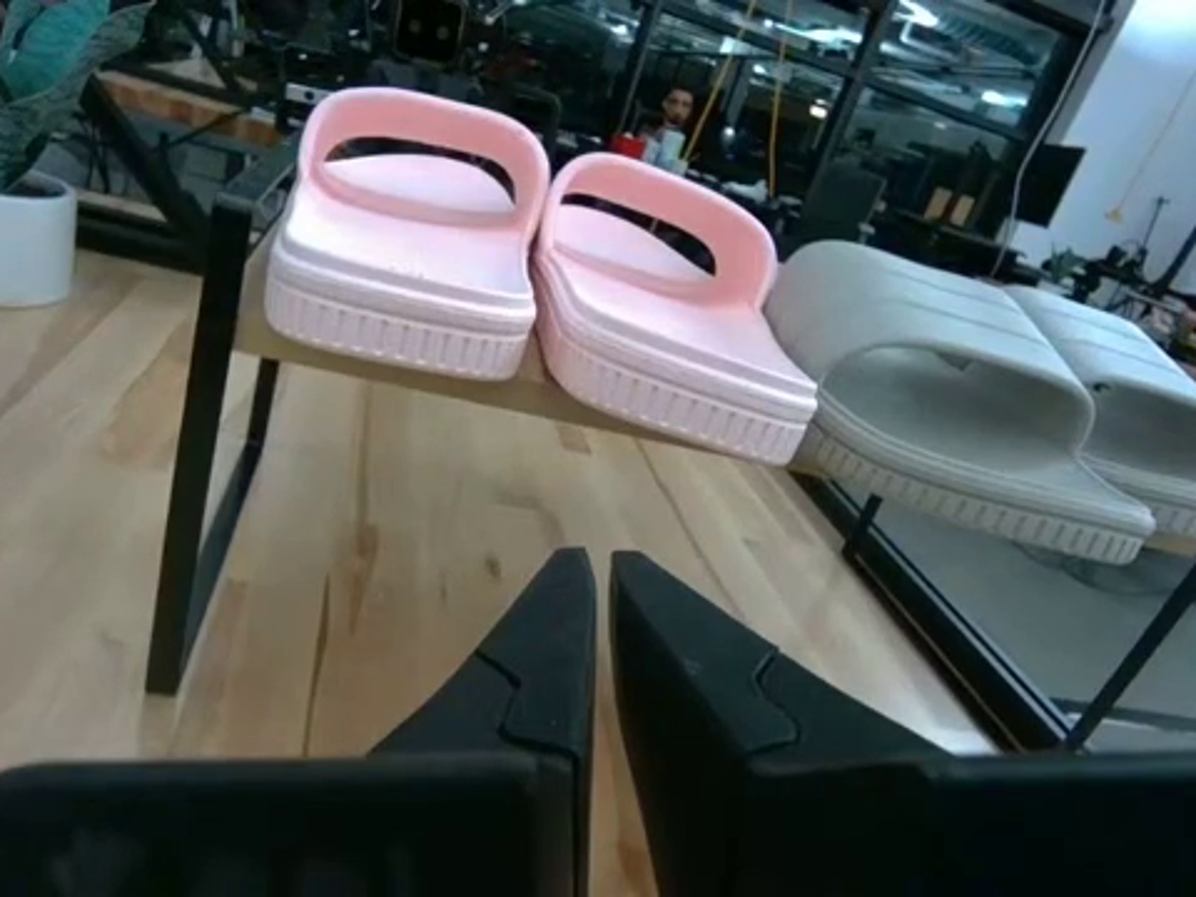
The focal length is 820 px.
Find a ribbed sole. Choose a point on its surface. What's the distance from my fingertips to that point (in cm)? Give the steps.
Where the fingertips would meet: pixel (618, 581), depth ≈ 10.9 cm
Ribbed sole: pixel (322, 322), depth ≈ 20.3 cm
Forward = object depth - fingertip depth = 20.3 - 10.9 = 9.4 cm
Right of the fingertips ≈ -6.5 cm
Down from the fingertips ≈ -4.8 cm
Straight-line distance = sqrt(forward^2 + right^2 + down^2) = sqrt(9.4^2 + (-6.5)^2 + (-4.8)^2) = 12.4 cm
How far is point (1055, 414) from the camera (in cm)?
27.1
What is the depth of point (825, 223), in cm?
475.2
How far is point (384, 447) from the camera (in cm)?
52.0
